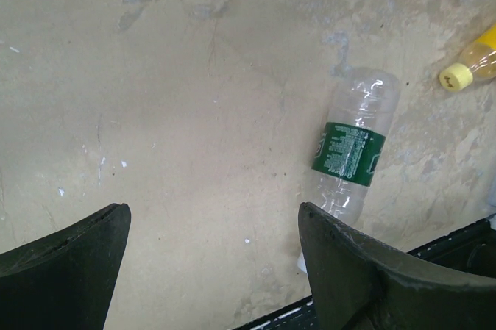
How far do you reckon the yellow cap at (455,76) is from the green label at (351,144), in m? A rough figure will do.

0.16 metres

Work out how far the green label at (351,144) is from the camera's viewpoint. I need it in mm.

315 millimetres

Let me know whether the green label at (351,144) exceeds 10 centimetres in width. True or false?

false

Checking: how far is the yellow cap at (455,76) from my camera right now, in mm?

358 millimetres

